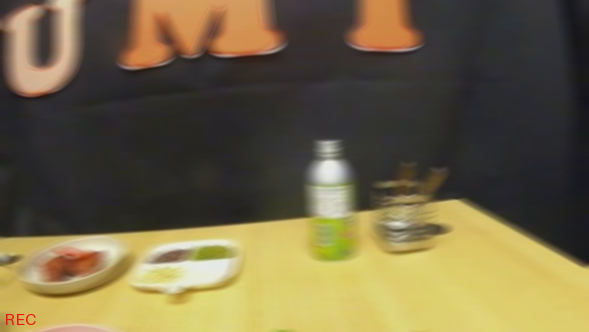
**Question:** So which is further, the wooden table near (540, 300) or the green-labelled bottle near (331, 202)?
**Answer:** the green-labelled bottle

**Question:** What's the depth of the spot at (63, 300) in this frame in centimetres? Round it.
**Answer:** about 43 centimetres

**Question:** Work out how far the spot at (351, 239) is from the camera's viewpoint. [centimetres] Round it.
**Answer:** about 54 centimetres

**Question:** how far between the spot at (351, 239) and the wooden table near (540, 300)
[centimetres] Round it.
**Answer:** about 30 centimetres

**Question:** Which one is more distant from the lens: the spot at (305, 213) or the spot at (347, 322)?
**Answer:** the spot at (305, 213)

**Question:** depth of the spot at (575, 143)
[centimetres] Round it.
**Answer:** about 72 centimetres

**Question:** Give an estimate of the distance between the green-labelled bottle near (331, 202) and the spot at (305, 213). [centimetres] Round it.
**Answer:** about 35 centimetres

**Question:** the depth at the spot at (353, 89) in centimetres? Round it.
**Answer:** about 80 centimetres

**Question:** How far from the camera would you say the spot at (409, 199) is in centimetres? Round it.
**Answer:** about 52 centimetres

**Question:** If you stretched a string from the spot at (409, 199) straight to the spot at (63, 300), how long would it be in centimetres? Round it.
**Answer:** about 57 centimetres

